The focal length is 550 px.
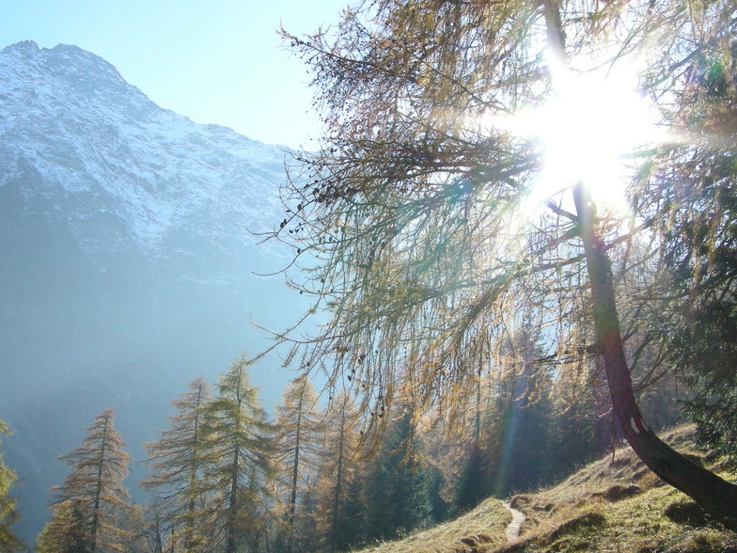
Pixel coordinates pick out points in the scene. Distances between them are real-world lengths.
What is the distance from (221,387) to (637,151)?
78.3 feet

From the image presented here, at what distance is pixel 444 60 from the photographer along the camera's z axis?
451 centimetres

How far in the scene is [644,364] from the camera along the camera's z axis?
8.65m

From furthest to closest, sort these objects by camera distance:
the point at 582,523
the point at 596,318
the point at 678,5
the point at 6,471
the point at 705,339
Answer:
the point at 6,471 → the point at 582,523 → the point at 705,339 → the point at 596,318 → the point at 678,5

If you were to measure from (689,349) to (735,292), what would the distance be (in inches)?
72.3

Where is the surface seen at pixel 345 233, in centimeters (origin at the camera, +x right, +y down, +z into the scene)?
(-17, -31, 394)

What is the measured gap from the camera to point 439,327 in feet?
14.5

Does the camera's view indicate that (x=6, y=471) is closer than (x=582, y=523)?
No

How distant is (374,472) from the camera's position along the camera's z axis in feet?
104

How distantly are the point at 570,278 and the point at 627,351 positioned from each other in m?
3.74

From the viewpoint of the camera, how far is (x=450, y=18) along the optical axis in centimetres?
452

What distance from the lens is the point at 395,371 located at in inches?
170

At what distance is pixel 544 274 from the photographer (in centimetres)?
489

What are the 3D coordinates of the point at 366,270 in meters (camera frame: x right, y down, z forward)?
(-0.02, -0.05, 3.98)

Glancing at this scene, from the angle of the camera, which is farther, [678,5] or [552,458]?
[552,458]

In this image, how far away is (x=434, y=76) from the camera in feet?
14.6

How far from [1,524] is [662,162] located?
95.5 ft

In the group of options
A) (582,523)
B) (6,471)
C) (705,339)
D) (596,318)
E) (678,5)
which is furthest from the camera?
(6,471)

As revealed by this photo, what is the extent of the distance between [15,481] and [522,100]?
29909mm

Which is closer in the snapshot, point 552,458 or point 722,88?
point 722,88

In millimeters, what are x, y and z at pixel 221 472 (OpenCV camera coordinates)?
(-6533, 8688, 24548)

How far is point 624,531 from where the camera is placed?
755 centimetres

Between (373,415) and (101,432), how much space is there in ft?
93.5
